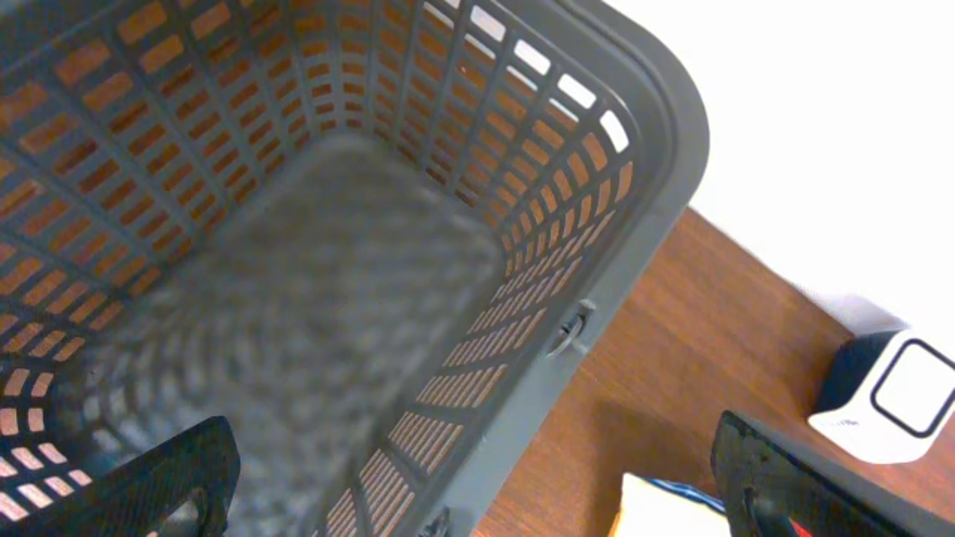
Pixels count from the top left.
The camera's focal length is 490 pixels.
Should the gripper go up or down in the onboard camera view so it's aimed squarely at the grey basket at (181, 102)?
a) up
b) down

a) up

How far past the fingertips, in the pointing direction, is the grey basket?
a) 26.1 cm
b) 42.0 cm

a) 26.1 cm

left or right to line up w/ the grey basket?
a) right
b) left

b) left

